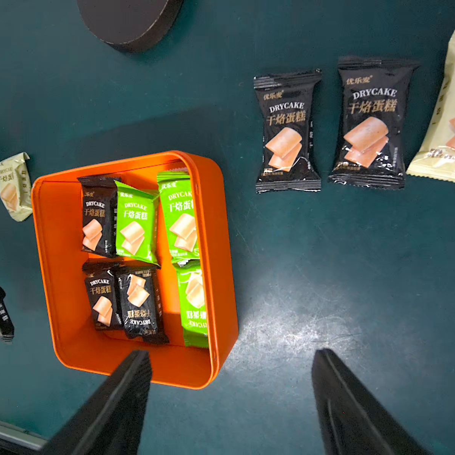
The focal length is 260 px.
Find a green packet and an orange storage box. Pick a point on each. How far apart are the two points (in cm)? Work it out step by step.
Green packet: pixel (137, 203), depth ≈ 26.6 cm
Orange storage box: pixel (92, 351), depth ≈ 28.3 cm
Difference in the image plane ≈ 16.3 cm
Depth difference = 28.3 − 26.6 = 1.7 cm
Straight-line distance = √(difference in the image plane² + depth difference²) = √(16.3² + 1.7²) = 16.4 cm
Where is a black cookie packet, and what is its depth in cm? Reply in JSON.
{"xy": [284, 92], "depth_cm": 20.6}
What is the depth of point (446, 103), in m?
0.17
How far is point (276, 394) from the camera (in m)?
0.25
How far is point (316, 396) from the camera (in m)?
0.09
